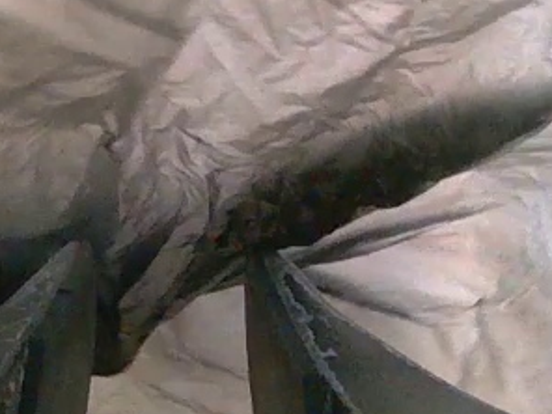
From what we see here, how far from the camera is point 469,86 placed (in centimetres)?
16.6

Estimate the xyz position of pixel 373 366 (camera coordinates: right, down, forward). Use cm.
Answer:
(1.1, 1.8, 9.3)

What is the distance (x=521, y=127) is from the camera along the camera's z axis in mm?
166

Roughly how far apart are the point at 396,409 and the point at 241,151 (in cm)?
8.5

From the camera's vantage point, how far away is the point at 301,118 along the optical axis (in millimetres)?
157

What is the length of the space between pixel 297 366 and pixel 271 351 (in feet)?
0.062

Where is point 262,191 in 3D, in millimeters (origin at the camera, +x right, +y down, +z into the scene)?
(-3, -3, 160)

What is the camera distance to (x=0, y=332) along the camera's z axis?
0.319ft

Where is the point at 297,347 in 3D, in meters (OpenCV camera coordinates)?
(0.002, 0.016, 0.096)

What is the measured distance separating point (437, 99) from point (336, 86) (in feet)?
0.072

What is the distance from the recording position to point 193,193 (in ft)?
0.516

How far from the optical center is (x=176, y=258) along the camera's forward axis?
160 mm

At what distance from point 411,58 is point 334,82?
1.7 centimetres

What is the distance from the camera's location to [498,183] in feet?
0.545

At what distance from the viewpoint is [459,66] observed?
0.545ft

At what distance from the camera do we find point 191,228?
15.9 centimetres

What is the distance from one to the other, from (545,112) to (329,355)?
0.305ft
